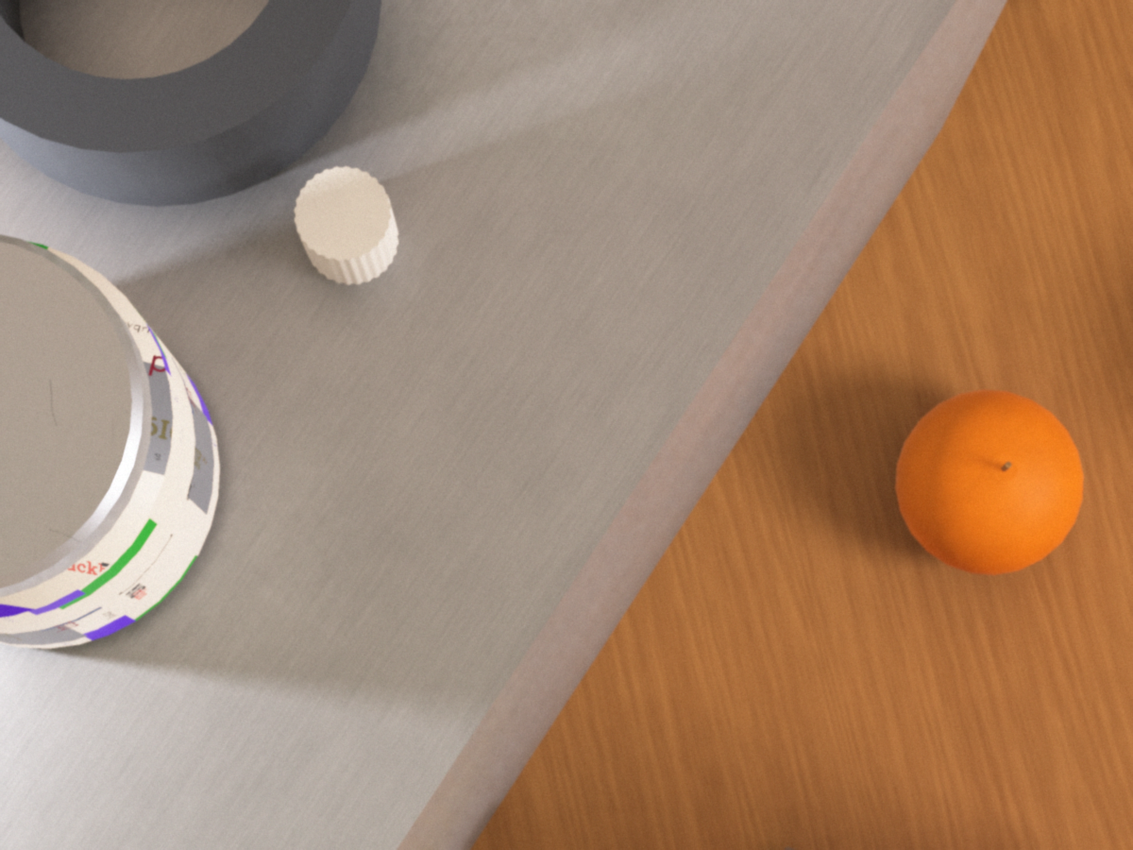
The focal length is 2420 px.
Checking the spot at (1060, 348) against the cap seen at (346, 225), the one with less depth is the cap seen at (346, 225).
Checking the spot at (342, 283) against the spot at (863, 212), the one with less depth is the spot at (342, 283).
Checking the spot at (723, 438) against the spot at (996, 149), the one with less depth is the spot at (723, 438).
